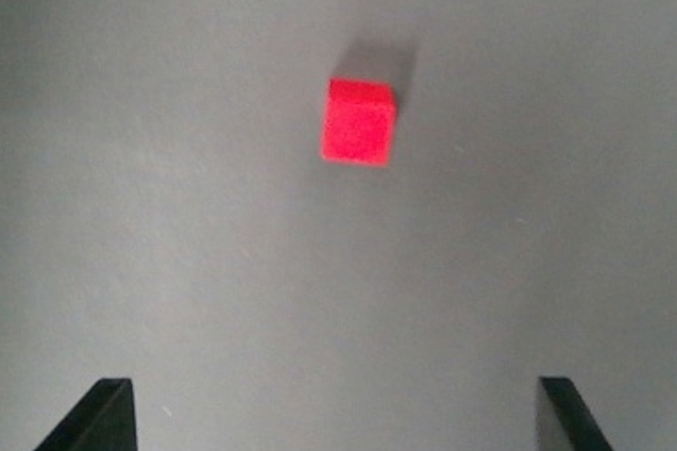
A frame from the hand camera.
> What would you say the width of the red cube @ (359, 115) is? Measure in cm. Leave out the unit.
3.5
